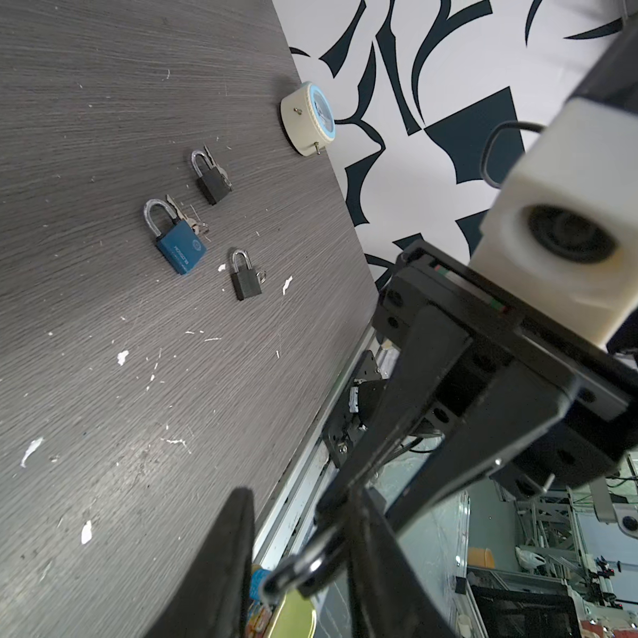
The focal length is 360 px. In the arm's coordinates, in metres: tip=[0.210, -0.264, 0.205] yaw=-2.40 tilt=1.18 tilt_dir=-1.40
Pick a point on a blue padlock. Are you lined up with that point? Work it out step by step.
Blue padlock: at (178, 244)
Going straight down, the gripper lands at: (17, 497)
Error right in the picture ≈ 0.066 m
Error up in the picture ≈ 0.183 m
Picture right, in the arm's axes = (cos(yaw), sin(yaw)) = (cos(-2.40), sin(-2.40)) = (-0.737, -0.675)
Picture up, in the arm's axes = (-sin(yaw), cos(yaw)) = (0.675, -0.737)
Move = error right × picture right + error up × picture up = 0.066 × (-0.737, -0.675) + 0.183 × (0.675, -0.737) = (0.075, -0.179) m
Target = tip + move = (0.210, -0.264) + (0.075, -0.179) = (0.285, -0.443) m
Distance to move = √(0.075² + (-0.179)²) = 0.194 m
Lined up (within 0.02 m)? 0.194 ≥ 0.02, so no
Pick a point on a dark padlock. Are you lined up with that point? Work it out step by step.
Dark padlock: at (214, 182)
Going straight down, the gripper lands at: (17, 497)
Error right in the picture ≈ 0.096 m
Error up in the picture ≈ 0.271 m
Picture right, in the arm's axes = (cos(yaw), sin(yaw)) = (cos(-2.40), sin(-2.40)) = (-0.737, -0.675)
Picture up, in the arm's axes = (-sin(yaw), cos(yaw)) = (0.675, -0.737)
Move = error right × picture right + error up × picture up = 0.096 × (-0.737, -0.675) + 0.271 × (0.675, -0.737) = (0.112, -0.265) m
Target = tip + move = (0.210, -0.264) + (0.112, -0.265) = (0.322, -0.529) m
Distance to move = √(0.112² + (-0.265)²) = 0.288 m
Lined up (within 0.02 m)? 0.288 ≥ 0.02, so no
